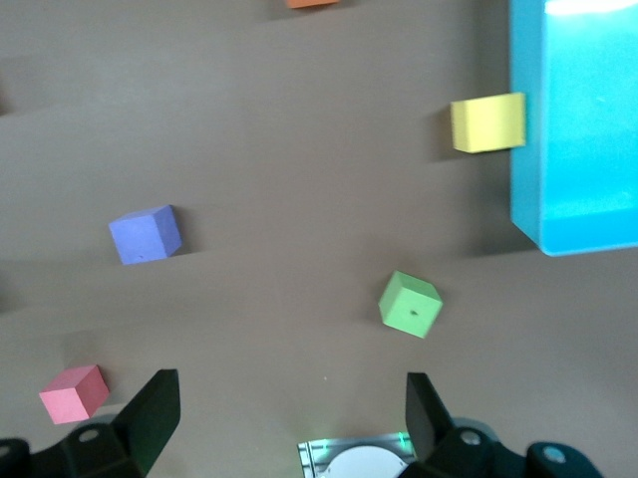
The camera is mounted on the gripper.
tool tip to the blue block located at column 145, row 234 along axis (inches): 13.4
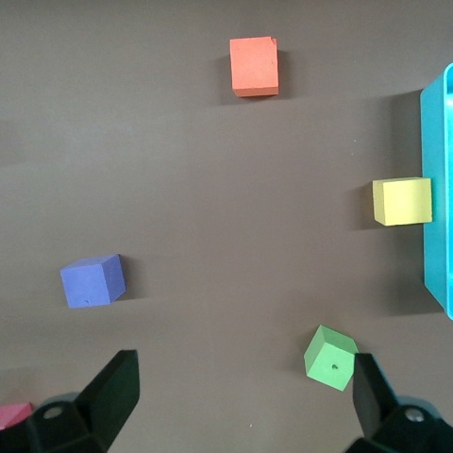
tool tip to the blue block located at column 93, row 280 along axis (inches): 13.8
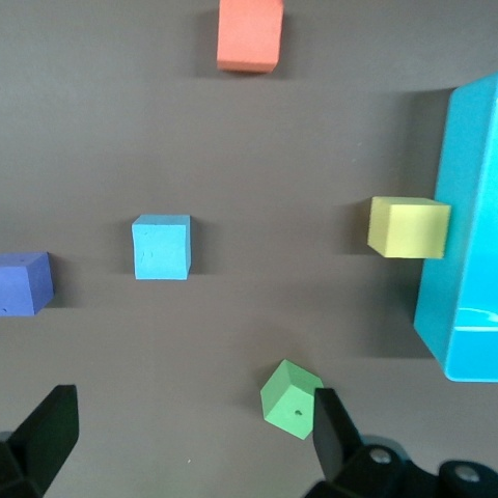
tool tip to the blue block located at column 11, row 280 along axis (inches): 11.4
